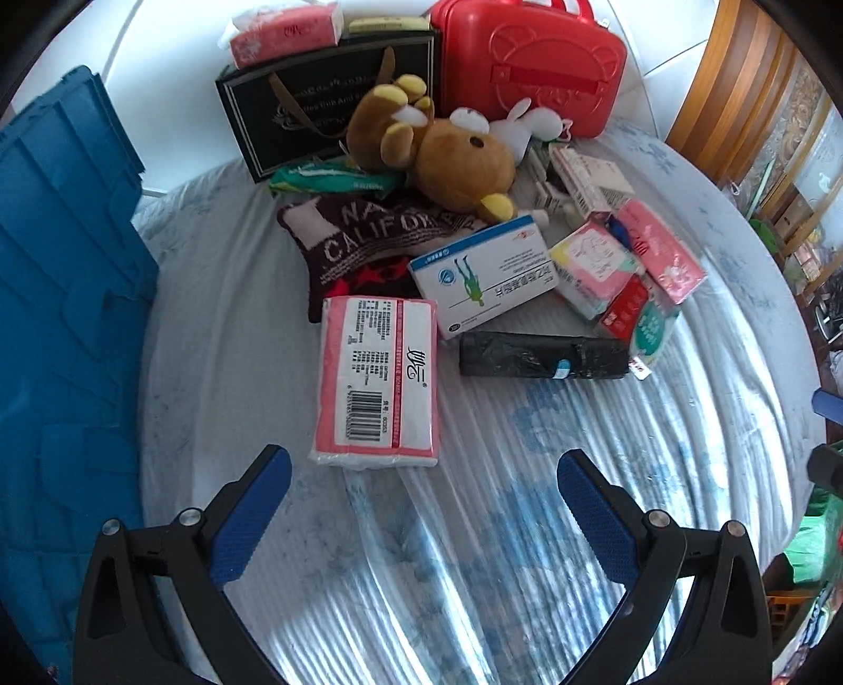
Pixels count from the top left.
Prompt: What is the real-world size of the pink tissue pack at (377,381) at its longest? I need it in m. Reply in plain English.
Response: Based on the photo, the length of the pink tissue pack at (377,381) is estimated at 0.114 m.

Prompt: The pink tissue pack at (377,381) — how wide is it in reality? I need it in m. Reply in plain English.
Response: The breadth of the pink tissue pack at (377,381) is about 0.075 m.

